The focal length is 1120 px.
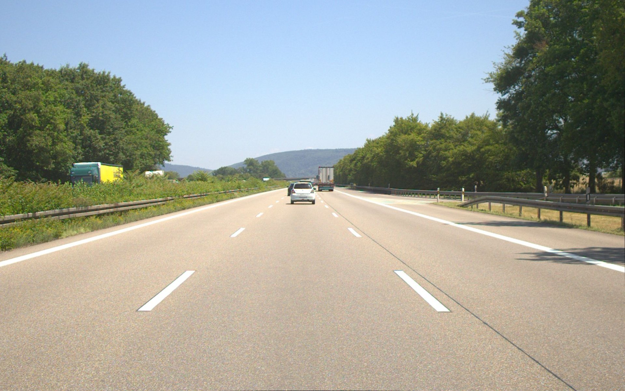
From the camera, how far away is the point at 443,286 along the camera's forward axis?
16301mm

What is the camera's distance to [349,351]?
33.2 ft

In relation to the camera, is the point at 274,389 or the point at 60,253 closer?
the point at 274,389

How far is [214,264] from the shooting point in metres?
20.6

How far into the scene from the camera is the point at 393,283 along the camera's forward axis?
16923 mm

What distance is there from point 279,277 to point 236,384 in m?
9.47

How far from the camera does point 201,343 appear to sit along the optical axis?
10.6 meters

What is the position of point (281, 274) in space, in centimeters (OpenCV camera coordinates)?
(-47, 135, 1826)

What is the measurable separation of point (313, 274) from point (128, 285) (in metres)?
3.33

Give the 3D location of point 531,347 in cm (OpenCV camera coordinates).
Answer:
(205, 144, 1034)

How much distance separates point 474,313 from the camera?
1297 centimetres

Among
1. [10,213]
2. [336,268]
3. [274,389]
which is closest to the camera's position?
[274,389]

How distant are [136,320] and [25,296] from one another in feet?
10.2

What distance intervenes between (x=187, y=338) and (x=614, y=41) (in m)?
29.8

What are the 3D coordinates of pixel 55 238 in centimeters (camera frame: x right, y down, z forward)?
(-645, 117, 2824)

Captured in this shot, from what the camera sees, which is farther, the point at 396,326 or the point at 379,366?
the point at 396,326

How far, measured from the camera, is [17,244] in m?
24.7

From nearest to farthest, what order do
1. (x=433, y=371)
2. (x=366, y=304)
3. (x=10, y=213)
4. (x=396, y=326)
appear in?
(x=433, y=371), (x=396, y=326), (x=366, y=304), (x=10, y=213)

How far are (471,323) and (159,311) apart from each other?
368cm

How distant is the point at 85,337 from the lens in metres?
10.9

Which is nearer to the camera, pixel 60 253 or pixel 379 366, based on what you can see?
pixel 379 366

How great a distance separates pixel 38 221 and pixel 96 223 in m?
6.58

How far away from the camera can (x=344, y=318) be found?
1255 centimetres
